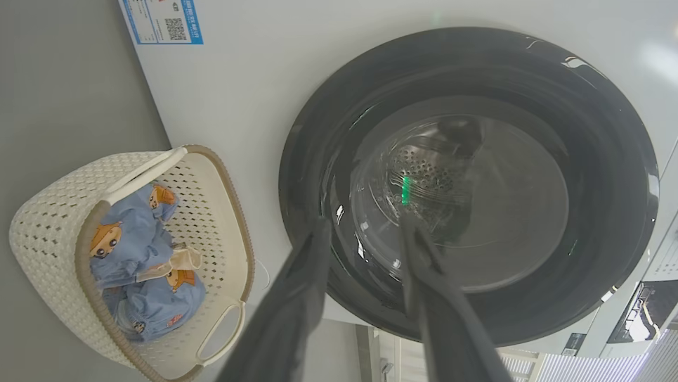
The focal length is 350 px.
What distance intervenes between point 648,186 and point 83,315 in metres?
0.59

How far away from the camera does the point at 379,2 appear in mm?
336

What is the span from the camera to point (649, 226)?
352 millimetres

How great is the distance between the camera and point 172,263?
1.588 feet

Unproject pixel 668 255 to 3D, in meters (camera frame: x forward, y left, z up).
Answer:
(0.399, -0.417, -0.084)

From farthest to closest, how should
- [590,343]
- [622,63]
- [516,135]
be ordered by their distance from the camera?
1. [590,343]
2. [516,135]
3. [622,63]

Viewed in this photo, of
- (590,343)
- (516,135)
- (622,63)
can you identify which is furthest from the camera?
(590,343)

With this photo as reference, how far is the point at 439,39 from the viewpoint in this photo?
313 mm

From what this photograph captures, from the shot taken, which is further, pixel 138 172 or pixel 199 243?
pixel 199 243

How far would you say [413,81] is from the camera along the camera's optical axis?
0.35 meters

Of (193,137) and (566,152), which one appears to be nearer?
(566,152)

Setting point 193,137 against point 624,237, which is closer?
point 624,237

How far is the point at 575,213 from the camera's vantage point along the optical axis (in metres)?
0.41

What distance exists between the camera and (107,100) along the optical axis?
45.6 centimetres

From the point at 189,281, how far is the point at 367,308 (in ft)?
0.84

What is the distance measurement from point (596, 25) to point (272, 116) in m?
0.37

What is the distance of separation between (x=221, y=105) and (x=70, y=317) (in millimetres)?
283

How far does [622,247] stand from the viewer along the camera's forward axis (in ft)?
1.25

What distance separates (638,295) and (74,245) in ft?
2.18

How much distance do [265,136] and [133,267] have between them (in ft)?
0.73

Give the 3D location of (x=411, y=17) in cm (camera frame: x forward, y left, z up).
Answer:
(33.5, -7.3, 17.5)

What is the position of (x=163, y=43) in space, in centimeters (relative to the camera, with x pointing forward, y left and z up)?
(43.4, 21.6, 18.1)

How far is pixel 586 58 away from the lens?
1.010 ft
